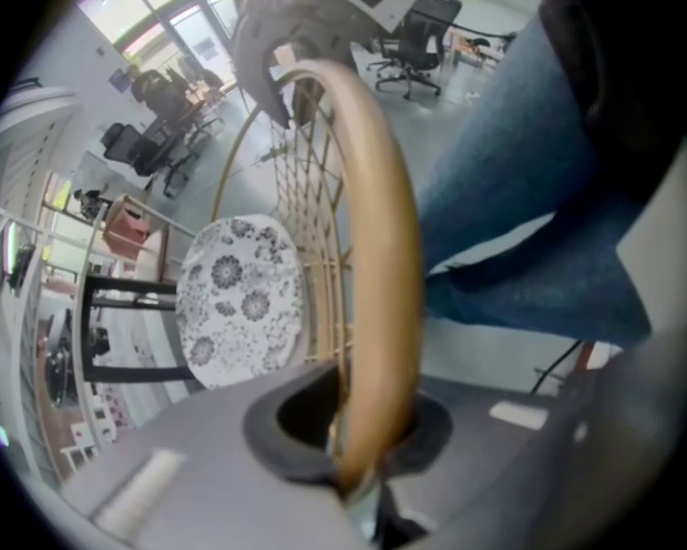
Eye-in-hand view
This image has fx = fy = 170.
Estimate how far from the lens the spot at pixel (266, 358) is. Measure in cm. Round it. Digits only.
29

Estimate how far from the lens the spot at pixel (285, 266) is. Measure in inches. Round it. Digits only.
14

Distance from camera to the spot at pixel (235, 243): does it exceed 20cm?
Yes

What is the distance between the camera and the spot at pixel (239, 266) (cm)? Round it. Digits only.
37

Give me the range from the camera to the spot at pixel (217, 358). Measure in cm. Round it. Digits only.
31

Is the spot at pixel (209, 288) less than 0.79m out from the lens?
Yes

